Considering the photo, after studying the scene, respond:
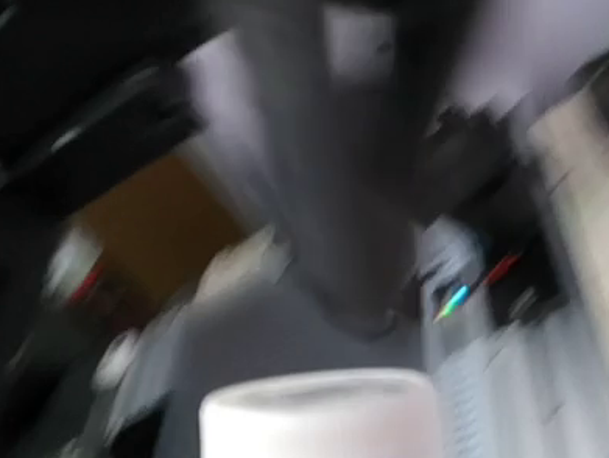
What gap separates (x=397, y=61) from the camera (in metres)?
0.117

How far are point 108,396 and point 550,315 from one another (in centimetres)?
57.5

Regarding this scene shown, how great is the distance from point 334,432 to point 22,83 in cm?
11.2

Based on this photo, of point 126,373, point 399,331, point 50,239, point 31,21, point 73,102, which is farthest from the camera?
point 126,373

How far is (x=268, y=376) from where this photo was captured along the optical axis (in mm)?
742

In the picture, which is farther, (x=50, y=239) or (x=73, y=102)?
(x=50, y=239)

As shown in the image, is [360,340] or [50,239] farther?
[360,340]

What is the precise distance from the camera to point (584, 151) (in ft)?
2.242

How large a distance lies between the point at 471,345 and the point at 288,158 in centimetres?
53.0

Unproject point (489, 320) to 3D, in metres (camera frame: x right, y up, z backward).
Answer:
(0.143, -0.070, -0.600)

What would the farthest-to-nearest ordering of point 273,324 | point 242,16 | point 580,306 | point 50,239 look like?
point 273,324, point 580,306, point 50,239, point 242,16

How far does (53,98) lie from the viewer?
160 mm

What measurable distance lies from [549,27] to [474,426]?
0.437m

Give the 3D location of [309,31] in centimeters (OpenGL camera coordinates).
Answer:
(0.0, 2.2, -8.6)

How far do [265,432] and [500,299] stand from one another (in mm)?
549

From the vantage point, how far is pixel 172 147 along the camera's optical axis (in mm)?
170

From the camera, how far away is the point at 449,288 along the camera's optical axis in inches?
26.18

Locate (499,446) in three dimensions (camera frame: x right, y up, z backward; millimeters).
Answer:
(128, -143, -503)

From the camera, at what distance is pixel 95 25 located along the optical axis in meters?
0.143

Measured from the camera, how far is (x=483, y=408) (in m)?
0.536

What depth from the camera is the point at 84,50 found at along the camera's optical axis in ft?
0.494

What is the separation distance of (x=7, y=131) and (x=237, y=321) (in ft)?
2.324

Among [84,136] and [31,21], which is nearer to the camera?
[31,21]
